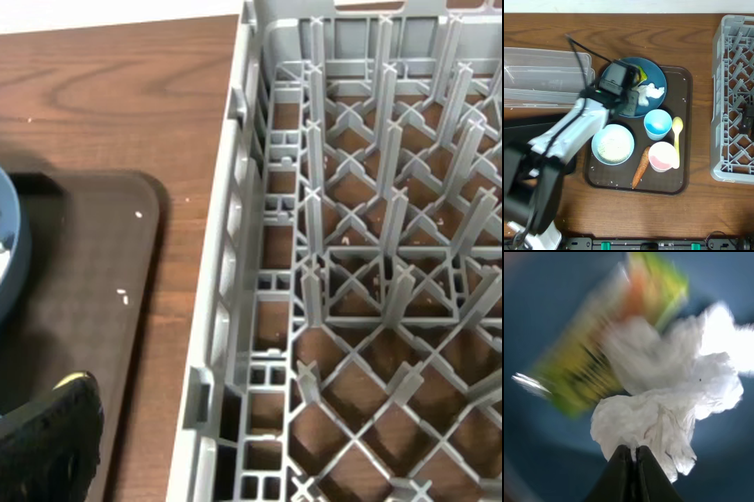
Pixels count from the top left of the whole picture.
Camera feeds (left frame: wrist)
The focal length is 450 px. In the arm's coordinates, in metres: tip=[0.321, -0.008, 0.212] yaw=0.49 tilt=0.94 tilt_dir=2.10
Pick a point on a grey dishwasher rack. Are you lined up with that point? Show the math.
Grey dishwasher rack: at (459, 236)
Where the gripper would land if lowered straight down: (332, 471)
Gap right in the picture ≈ 0.091 m
Gap up in the picture ≈ 0.149 m
Picture right, in the arm's axes = (cos(yaw), sin(yaw)) = (cos(0.49), sin(0.49)) = (0.882, 0.471)
Picture up, in the arm's axes = (-sin(yaw), cos(yaw)) = (-0.471, 0.882)
Move = gap right * picture right + gap up * picture up = 0.091 * (0.882, 0.471) + 0.149 * (-0.471, 0.882) = (0.010, 0.174) m
Target = tip + move = (0.321, -0.008) + (0.010, 0.174) = (0.331, 0.166) m
Distance to move = sqrt(0.010^2 + 0.174^2) = 0.174 m
Lined up (within 0.02 m)? 0.174 >= 0.02, so no
